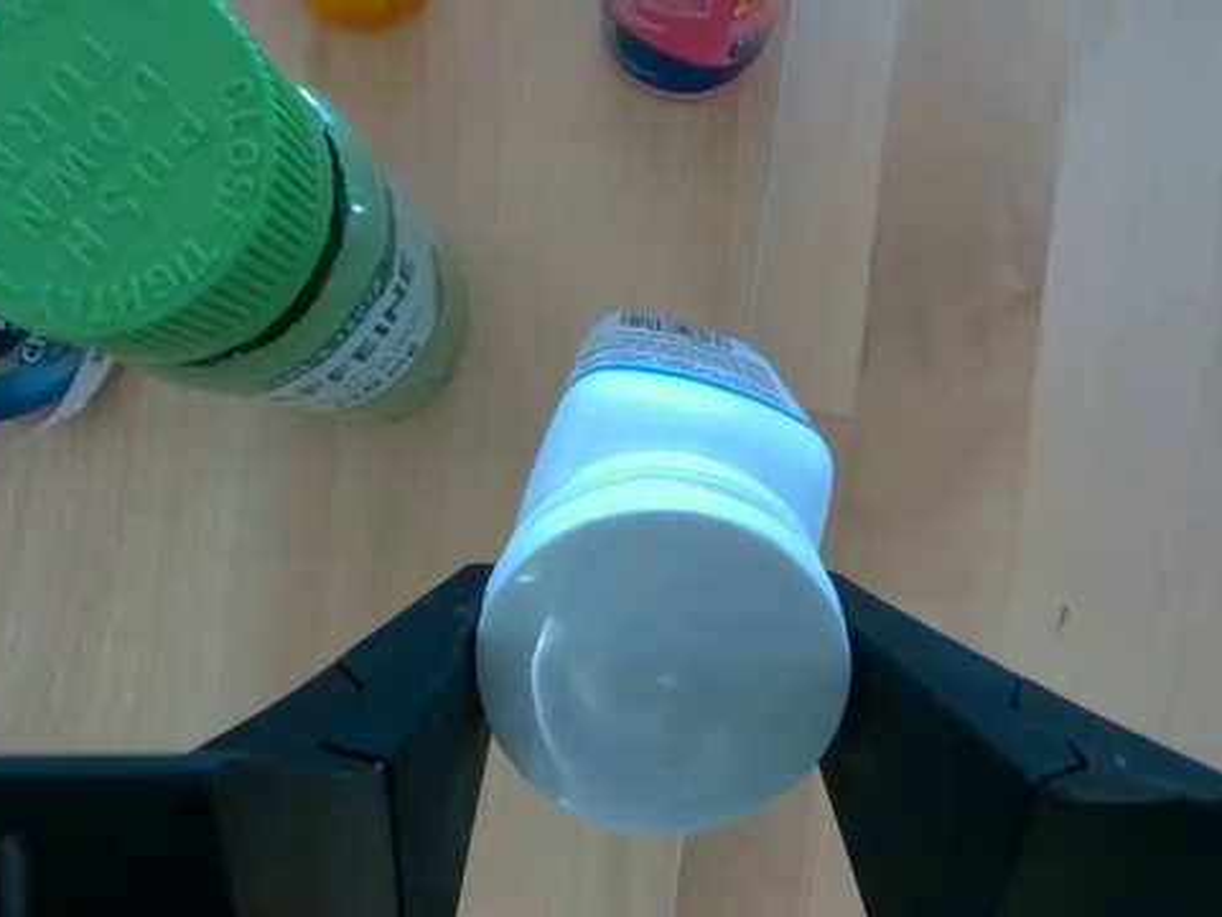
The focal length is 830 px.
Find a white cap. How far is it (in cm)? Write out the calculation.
Position in the image: (665, 625)
Edges: (479, 646), (846, 646)
Apparent size = 846 - 479 = 367 px
Real size ~ 3.8 cm
Depth = focal length * real size / apparent size = 830 * 3.8 / 367 = 8.6 cm
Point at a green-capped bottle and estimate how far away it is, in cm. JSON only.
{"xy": [141, 207], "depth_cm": 9.9}
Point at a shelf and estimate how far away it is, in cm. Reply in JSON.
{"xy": [1034, 329], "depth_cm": 23.0}
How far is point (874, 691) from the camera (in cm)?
8.1
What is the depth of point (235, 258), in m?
0.10
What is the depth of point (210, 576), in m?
0.19
